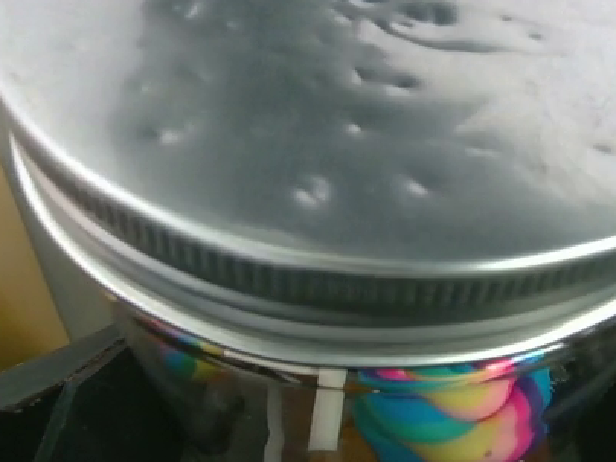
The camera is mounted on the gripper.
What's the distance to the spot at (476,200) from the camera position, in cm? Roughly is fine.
about 4 cm
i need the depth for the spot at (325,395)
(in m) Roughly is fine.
about 0.06 m
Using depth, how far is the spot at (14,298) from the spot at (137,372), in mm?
about 29 mm
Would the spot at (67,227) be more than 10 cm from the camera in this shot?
no
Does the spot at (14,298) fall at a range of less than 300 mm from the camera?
yes
